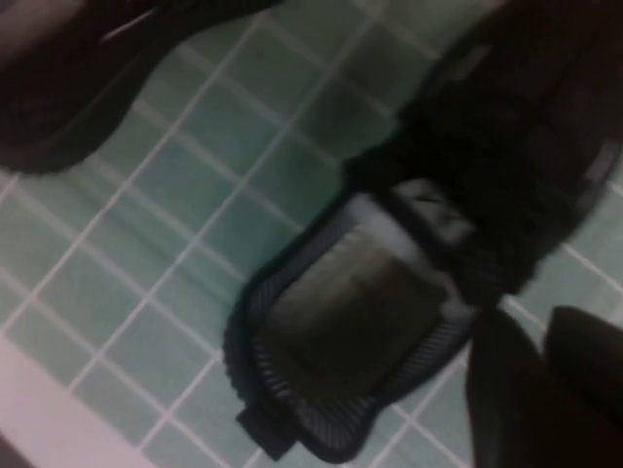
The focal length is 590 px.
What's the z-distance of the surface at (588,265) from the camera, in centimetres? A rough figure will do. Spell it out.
twenty-nine centimetres
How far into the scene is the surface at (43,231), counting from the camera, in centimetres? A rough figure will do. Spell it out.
thirty-two centimetres
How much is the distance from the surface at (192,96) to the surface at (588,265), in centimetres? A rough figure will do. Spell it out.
twenty-two centimetres
